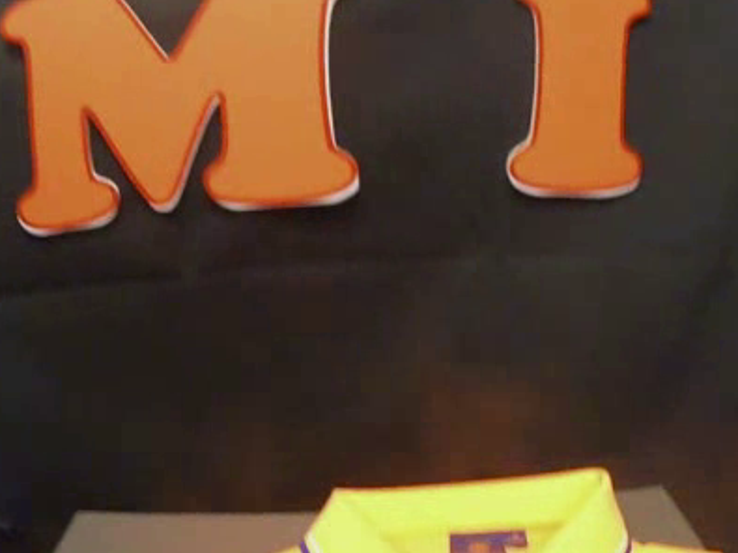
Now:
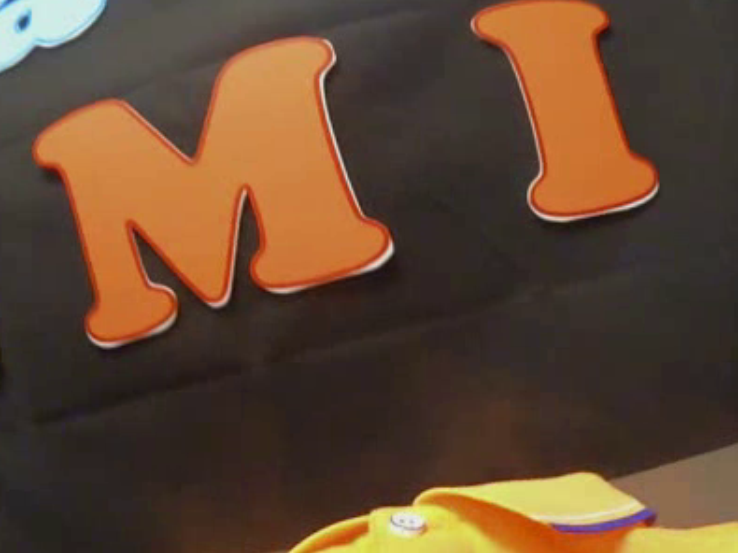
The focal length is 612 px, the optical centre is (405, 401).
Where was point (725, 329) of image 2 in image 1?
[657, 330]
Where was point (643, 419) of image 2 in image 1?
[549, 404]
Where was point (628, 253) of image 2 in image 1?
[588, 239]
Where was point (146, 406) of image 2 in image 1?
[63, 304]
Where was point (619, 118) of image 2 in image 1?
[624, 106]
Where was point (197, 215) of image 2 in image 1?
[160, 115]
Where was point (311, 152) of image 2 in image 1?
[298, 71]
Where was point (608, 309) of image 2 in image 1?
[551, 288]
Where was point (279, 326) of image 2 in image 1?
[220, 241]
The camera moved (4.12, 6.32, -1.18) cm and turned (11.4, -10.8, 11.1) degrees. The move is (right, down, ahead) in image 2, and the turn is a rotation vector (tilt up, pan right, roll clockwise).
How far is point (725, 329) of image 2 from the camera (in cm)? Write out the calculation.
In image 1: (657, 330)
Lens distortion: too large to triangulate
Depth ≈ 66.8 cm
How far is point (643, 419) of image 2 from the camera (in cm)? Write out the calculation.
In image 1: (549, 404)
Lens distortion: too large to triangulate
Depth ≈ 70.7 cm
